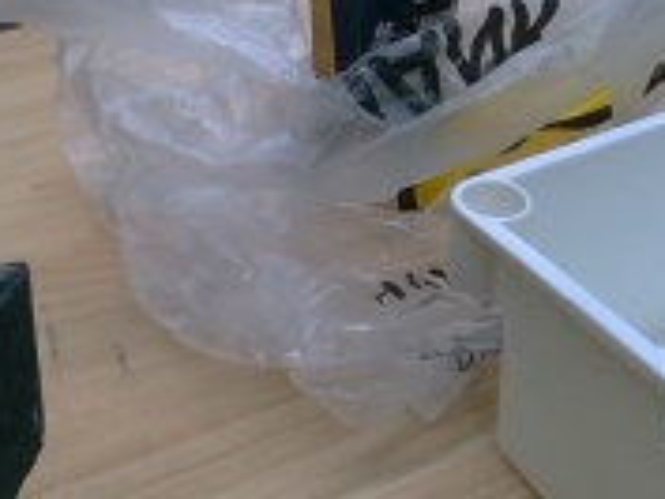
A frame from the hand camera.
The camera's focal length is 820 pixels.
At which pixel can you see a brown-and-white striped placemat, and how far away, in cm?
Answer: no brown-and-white striped placemat visible
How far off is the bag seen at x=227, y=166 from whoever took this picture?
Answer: about 21.5 cm
